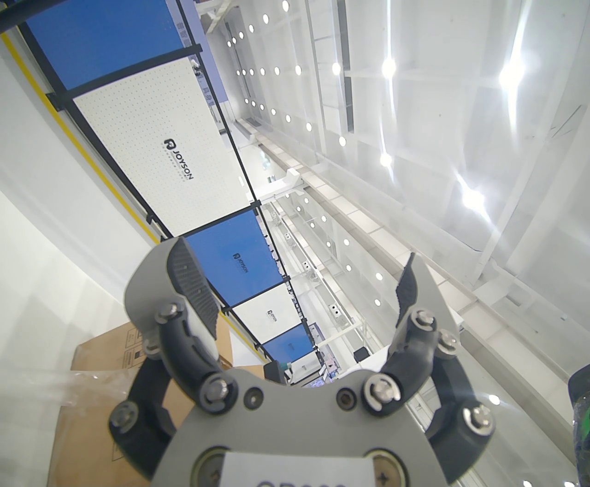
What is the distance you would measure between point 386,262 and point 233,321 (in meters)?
4.431

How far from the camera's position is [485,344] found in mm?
4233

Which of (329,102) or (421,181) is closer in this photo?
(421,181)

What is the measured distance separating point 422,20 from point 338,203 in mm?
4822

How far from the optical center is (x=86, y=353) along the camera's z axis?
1.039ft

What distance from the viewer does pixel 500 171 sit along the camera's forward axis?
3.693 metres

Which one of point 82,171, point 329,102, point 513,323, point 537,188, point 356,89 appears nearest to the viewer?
point 82,171

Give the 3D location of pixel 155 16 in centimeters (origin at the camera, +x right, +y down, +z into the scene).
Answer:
(-104.7, -162.4, 141.9)

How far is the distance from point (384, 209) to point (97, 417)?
22.167 feet

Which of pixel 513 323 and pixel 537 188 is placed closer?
pixel 537 188

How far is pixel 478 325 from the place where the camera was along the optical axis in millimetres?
4457

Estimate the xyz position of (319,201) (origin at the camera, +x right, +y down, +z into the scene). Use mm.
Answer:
(690, -1505, 7955)

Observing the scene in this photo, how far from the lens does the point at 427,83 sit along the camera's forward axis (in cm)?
399.2

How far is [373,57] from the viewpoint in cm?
448.9

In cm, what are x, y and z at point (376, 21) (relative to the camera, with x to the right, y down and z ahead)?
(146.2, -432.7, 399.5)

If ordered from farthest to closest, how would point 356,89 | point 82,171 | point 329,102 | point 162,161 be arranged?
point 329,102 > point 356,89 > point 162,161 > point 82,171

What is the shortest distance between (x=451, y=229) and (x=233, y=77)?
9303 millimetres

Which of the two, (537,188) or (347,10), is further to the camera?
(347,10)

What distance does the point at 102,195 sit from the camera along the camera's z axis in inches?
65.18

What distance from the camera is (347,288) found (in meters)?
7.275

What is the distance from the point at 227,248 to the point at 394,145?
4.693m

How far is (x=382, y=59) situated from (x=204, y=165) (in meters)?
4.574

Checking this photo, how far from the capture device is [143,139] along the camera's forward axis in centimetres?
183.4
